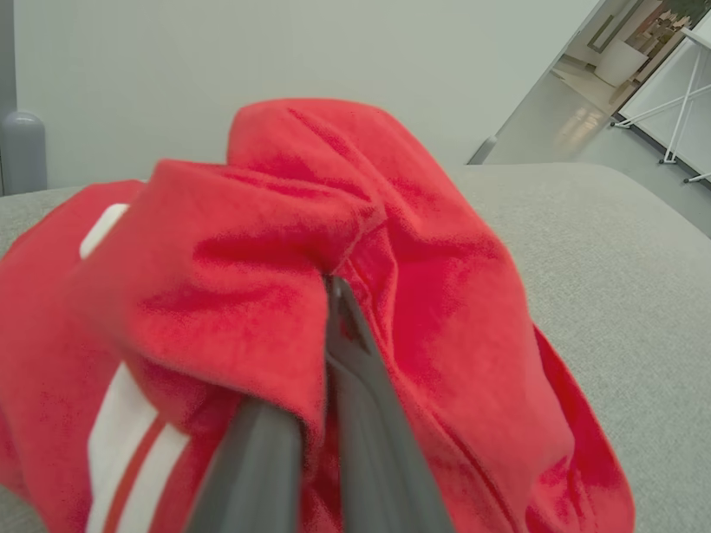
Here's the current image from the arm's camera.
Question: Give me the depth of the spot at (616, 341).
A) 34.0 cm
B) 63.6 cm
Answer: A

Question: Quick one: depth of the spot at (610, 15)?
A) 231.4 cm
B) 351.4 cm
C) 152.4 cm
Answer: B

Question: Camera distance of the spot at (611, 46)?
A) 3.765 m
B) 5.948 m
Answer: A

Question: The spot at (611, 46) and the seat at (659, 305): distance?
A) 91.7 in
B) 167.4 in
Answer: B

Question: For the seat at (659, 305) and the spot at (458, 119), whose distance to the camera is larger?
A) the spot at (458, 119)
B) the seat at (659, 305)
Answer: A

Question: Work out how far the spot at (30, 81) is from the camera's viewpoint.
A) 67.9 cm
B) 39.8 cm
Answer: B

